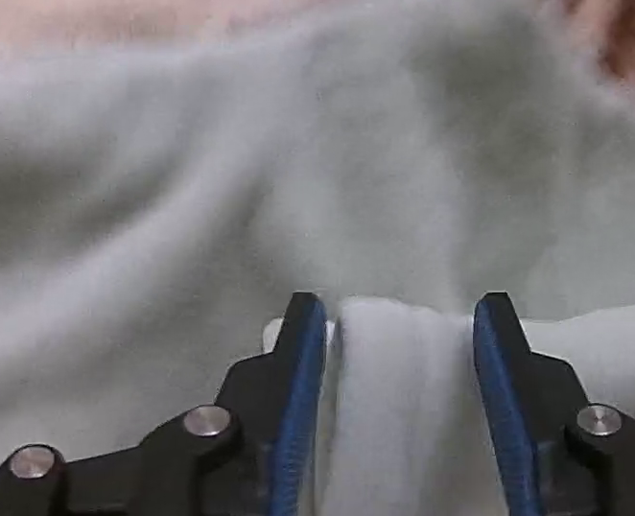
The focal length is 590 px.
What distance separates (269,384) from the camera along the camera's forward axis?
3.76 inches

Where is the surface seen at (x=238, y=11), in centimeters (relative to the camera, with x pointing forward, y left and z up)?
(18.2, 2.8, 8.0)

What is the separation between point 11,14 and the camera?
162mm

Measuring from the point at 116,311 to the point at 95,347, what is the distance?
12mm

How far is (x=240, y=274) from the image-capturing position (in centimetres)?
16.2

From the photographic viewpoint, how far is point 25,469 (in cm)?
7.4

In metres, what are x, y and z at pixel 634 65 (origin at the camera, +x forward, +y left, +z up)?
(0.243, -0.154, 0.090)

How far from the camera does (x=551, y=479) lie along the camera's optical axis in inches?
2.85

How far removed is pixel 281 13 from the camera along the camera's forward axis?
0.185 m

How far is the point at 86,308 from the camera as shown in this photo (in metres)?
0.147

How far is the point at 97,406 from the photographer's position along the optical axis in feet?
0.486
